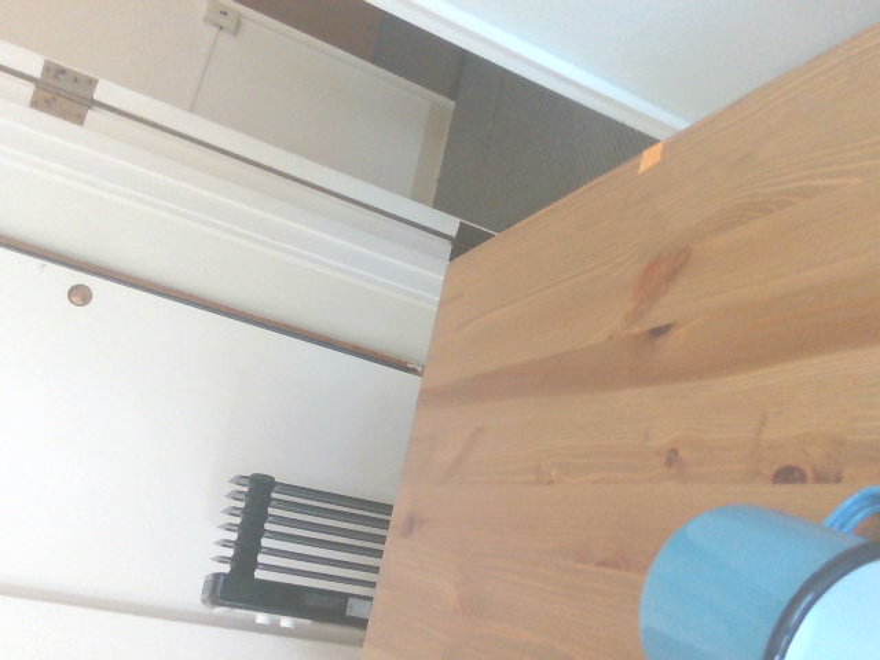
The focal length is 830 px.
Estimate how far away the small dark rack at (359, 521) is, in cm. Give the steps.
Physical span ≈ 31.9 cm
Edges: (282, 617), (310, 489)
Span in pixels = √((310 - 282)² + (617 - 489)²) = 131 px
Distance from the camera = focal length × physical span / span in pixels = 830 × 31.9 / 131 = 202.1 cm
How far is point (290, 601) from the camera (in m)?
1.958
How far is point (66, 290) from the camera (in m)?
2.205
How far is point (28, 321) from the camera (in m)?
2.162
